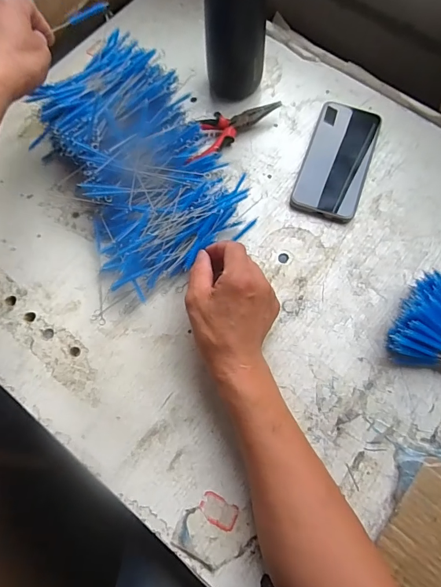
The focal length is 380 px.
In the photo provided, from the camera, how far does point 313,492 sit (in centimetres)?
30.8

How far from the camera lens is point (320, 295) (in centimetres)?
42.3

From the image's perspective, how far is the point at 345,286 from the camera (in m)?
0.427

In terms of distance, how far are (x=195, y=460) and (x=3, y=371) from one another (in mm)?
226

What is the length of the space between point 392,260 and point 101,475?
15.23 inches

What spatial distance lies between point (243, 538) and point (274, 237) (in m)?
0.313

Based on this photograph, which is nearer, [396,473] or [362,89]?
[396,473]

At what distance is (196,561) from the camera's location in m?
0.347

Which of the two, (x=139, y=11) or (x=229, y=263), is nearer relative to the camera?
(x=229, y=263)

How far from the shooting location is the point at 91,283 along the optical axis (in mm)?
433

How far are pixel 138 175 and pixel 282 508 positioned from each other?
1.179 feet

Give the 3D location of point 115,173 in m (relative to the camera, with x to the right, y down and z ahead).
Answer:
(-0.116, -0.133, 0.418)

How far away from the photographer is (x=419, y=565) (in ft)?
1.117

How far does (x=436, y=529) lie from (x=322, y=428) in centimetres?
12.9

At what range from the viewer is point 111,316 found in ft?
1.379

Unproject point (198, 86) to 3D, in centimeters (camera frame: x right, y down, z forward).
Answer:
(-3.0, -28.6, 52.4)

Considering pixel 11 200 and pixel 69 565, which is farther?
pixel 69 565

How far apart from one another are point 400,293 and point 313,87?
0.309 meters

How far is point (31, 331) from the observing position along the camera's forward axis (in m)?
0.417

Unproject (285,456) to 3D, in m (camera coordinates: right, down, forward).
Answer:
(0.054, 0.137, 0.319)

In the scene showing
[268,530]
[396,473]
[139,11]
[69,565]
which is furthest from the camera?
[69,565]

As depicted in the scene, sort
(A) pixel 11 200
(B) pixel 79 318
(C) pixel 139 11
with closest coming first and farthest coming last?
(B) pixel 79 318, (A) pixel 11 200, (C) pixel 139 11

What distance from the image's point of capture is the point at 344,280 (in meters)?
0.430
